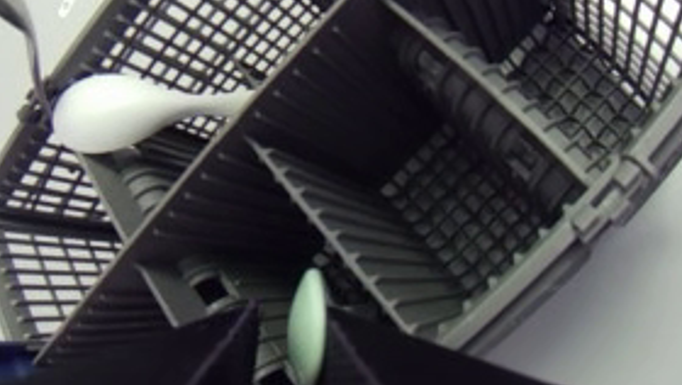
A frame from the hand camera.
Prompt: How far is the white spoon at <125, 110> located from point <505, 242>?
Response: about 5.9 inches

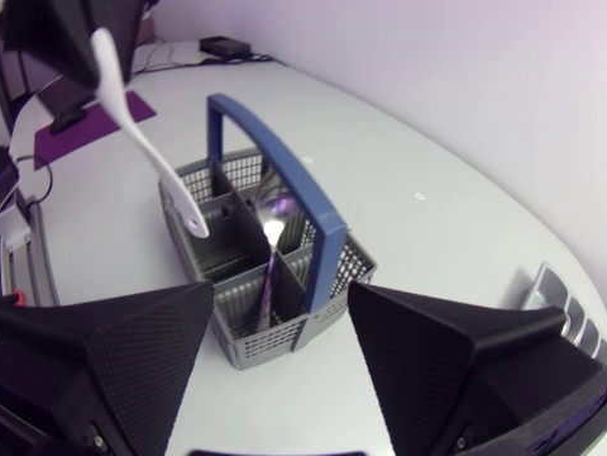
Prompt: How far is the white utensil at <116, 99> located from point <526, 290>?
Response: about 24.3 inches

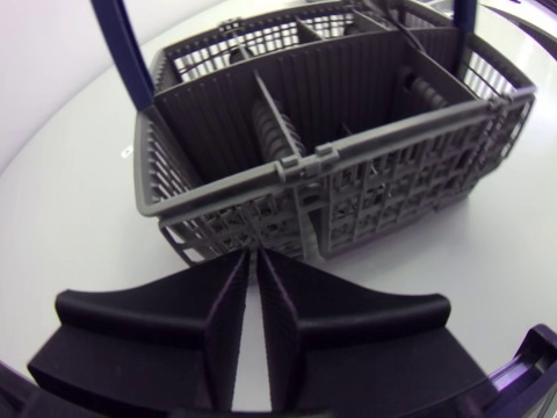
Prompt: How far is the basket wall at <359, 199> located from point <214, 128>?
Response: about 4.5 inches

